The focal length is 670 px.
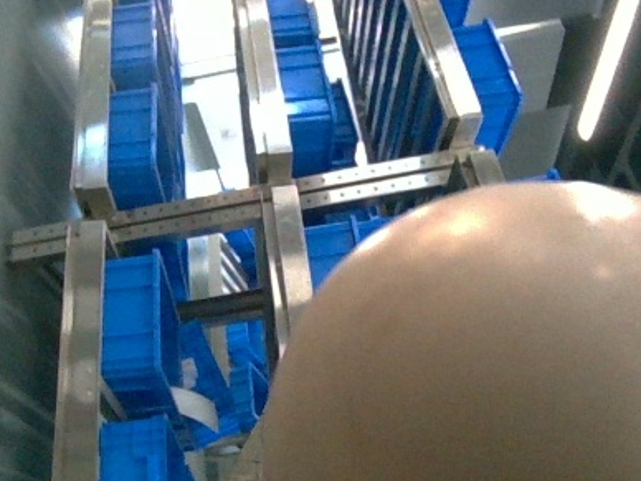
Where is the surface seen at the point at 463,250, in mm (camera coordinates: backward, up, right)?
(-70, -1, 15)

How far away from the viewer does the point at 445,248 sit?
7.1 centimetres

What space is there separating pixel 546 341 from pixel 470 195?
0.070ft

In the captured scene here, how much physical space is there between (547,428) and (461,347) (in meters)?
0.01

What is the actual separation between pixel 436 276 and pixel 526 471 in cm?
2.0

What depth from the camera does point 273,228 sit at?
1825mm

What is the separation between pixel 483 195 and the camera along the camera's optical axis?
7.7cm

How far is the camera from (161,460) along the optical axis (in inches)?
63.20

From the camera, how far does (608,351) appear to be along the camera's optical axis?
0.204 ft

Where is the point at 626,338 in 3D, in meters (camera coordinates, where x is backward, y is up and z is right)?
(-0.063, -0.009, 0.028)

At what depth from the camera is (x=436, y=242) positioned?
0.07 m

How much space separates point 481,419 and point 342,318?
19mm

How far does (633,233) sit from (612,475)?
0.98 inches

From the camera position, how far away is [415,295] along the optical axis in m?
0.07

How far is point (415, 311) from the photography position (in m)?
0.07

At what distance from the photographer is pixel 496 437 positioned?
6.1 centimetres

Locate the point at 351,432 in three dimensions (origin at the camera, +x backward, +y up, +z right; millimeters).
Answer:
(-67, -19, 3)

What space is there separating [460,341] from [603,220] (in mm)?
21
